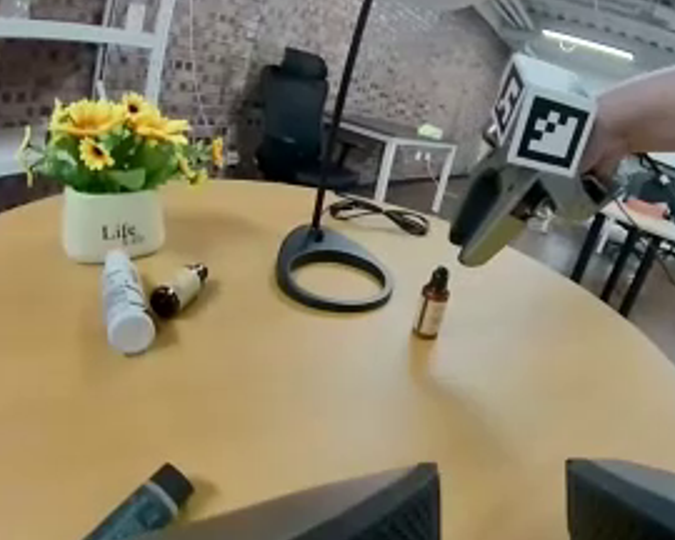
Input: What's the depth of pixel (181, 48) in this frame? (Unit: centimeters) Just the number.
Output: 205.2
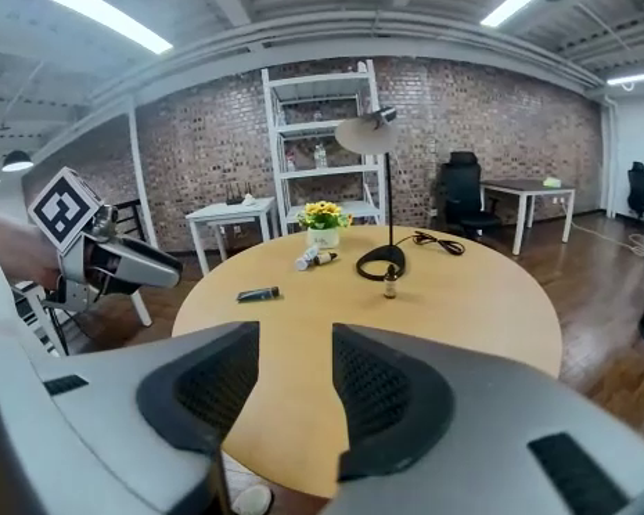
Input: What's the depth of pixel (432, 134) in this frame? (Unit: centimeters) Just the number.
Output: 217.3
